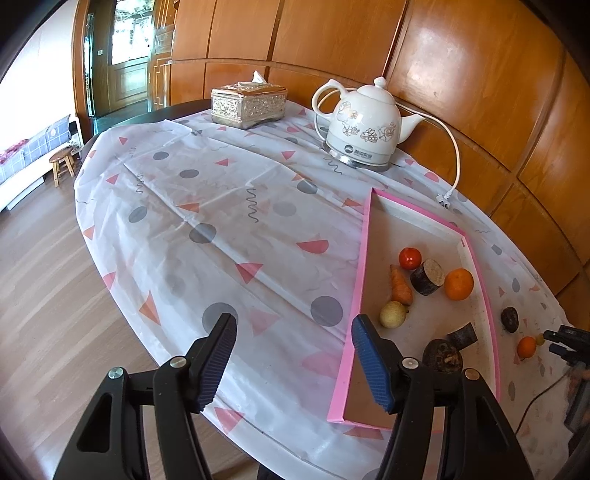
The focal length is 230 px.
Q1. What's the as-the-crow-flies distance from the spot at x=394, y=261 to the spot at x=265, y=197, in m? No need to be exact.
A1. 0.18 metres

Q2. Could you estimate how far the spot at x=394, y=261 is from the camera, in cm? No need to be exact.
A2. 25 centimetres

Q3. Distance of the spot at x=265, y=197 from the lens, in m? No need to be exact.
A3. 0.29 metres

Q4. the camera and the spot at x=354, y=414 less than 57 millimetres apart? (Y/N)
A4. N

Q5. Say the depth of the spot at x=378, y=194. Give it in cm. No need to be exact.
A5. 31 centimetres

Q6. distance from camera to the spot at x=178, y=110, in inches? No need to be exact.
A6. 20 inches

